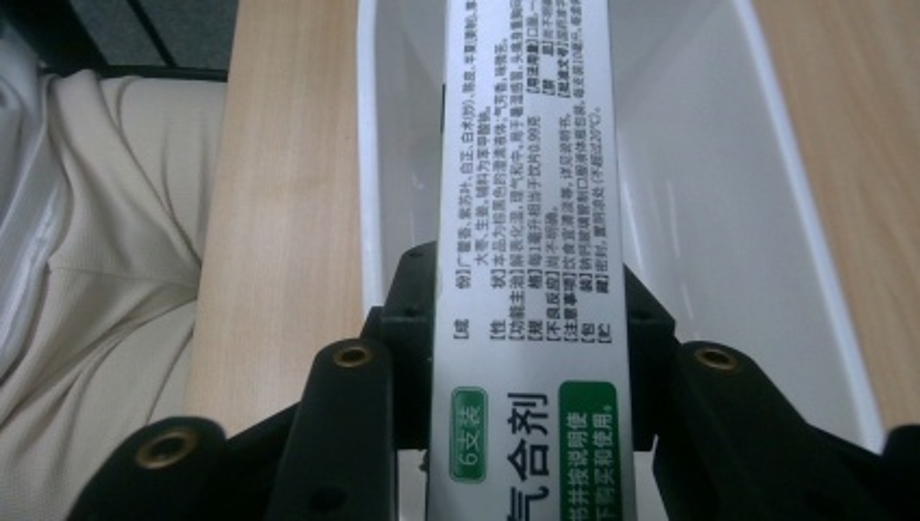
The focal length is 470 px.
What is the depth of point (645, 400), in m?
0.078
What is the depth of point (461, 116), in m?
0.081
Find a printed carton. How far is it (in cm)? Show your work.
Pixel: (532, 218)
Endpoints: (439, 260), (621, 260)
Size in the image = 621 - 439 = 182 px
True size ~ 2.9 cm
Depth = focal length * true size / size in the image = 470 * 2.9 / 182 = 7.5 cm
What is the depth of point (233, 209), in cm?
30.8
